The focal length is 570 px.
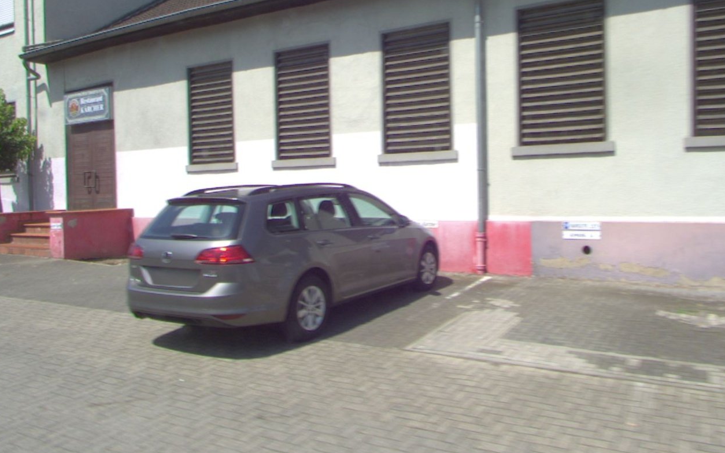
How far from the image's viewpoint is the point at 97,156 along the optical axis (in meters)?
14.3

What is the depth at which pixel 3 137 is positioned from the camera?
14.6 metres

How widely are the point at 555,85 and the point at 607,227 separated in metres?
2.16

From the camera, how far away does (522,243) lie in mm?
8630

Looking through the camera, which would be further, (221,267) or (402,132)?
(402,132)

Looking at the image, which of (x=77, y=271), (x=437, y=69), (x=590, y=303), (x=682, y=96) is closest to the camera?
(x=590, y=303)

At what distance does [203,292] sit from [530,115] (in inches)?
226

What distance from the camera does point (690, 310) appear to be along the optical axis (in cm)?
640

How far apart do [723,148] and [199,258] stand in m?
6.67

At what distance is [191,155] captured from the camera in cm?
1250

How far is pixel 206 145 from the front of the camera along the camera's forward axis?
12430mm

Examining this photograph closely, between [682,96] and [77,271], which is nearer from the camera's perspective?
[682,96]

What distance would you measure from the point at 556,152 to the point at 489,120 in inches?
46.2

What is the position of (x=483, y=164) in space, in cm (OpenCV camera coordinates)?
(188, -92, 872)

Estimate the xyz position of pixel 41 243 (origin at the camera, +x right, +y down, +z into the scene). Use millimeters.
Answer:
(-7185, 359, 13187)

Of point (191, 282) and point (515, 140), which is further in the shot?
point (515, 140)

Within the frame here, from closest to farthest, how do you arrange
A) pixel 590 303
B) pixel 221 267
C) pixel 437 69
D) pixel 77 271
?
pixel 221 267 → pixel 590 303 → pixel 437 69 → pixel 77 271

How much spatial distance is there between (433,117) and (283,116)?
3270 millimetres

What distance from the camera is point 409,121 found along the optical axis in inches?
385

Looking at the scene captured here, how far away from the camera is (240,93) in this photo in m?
11.6

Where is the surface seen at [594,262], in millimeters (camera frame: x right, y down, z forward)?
(3376, 497, 8105)

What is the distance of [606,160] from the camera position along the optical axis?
26.2 ft

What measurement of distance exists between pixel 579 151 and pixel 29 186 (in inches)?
570
